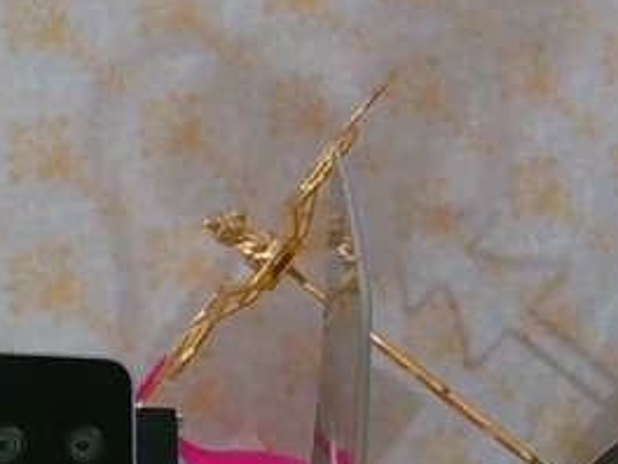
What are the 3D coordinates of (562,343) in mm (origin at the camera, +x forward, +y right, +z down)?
(706, 199, 87)

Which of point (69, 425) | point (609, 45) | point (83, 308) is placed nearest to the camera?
point (69, 425)

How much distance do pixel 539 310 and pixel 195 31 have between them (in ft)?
1.11

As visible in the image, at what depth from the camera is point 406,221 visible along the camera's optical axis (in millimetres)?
694

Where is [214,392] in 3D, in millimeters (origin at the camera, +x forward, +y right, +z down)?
(653, -66, 114)

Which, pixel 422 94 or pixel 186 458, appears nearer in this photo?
pixel 186 458

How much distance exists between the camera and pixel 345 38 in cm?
70.3

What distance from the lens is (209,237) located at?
26.18 inches

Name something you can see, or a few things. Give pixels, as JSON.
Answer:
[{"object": "card", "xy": [342, 371]}]

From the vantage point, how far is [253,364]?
660 millimetres

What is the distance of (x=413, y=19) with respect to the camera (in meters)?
0.71

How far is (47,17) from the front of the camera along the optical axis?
666mm

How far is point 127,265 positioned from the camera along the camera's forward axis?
65.2 cm

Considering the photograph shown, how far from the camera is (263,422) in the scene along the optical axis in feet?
2.15

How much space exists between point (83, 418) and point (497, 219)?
0.53m

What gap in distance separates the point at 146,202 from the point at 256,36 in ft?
0.49

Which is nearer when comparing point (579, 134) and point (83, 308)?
point (83, 308)

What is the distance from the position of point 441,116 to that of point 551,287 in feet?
0.52
